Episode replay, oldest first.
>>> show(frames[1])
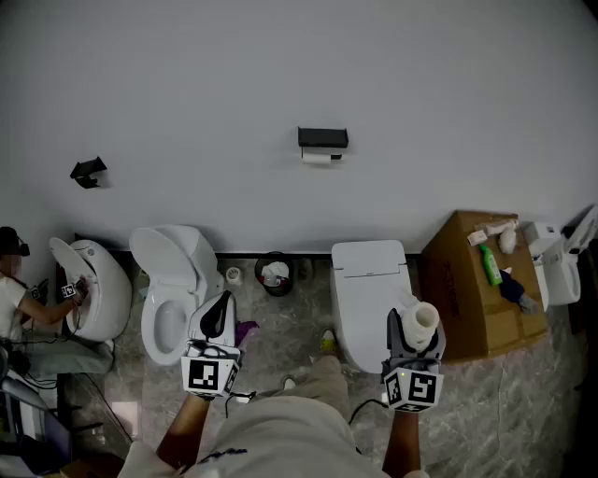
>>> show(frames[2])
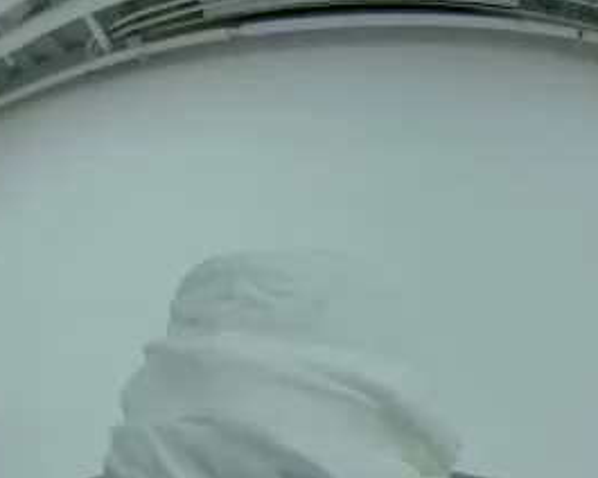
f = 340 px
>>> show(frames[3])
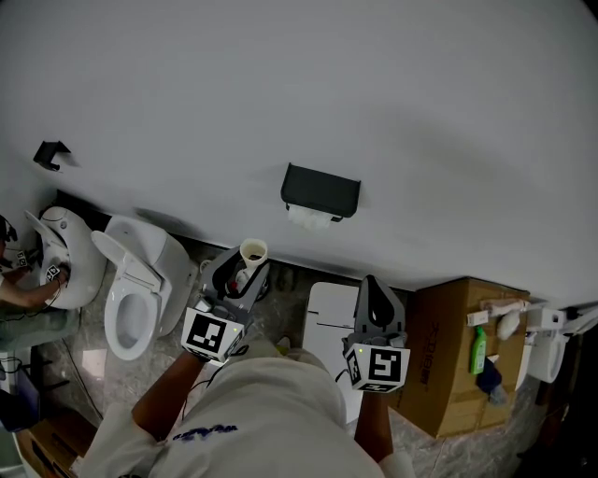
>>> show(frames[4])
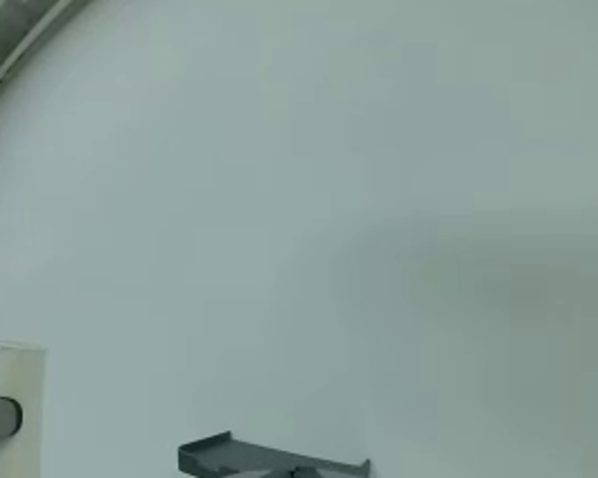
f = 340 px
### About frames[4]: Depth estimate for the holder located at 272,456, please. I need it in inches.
Seen from the camera, the holder located at 272,456 lies at a depth of 12.0 inches.

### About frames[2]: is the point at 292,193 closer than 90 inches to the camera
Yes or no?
yes

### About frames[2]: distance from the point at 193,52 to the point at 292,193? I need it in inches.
Taking depth into account, the point at 193,52 and the point at 292,193 are 35.8 inches apart.

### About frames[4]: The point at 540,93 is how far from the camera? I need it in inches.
The estimated depth of the point at 540,93 from the camera is 12.4 inches.

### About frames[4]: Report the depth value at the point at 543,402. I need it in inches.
Seen from the camera, the point at 543,402 lies at a depth of 9.2 inches.

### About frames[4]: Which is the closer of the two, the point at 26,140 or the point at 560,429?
Comparing the point at 26,140 with the point at 560,429, the nearer to the camera is the point at 560,429.

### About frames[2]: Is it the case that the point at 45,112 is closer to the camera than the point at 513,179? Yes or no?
no

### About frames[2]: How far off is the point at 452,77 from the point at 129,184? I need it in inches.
The Euclidean distance from the point at 129,184 to the point at 452,77 measures 46.0 inches.

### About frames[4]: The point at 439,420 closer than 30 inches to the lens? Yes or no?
yes

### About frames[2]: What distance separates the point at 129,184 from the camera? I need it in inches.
Relative to the camera, the point at 129,184 sits at a depth of 42.4 inches.

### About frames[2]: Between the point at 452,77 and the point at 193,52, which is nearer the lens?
Looking at the point at 193,52 and the point at 452,77, the camera sits closer to the point at 452,77.

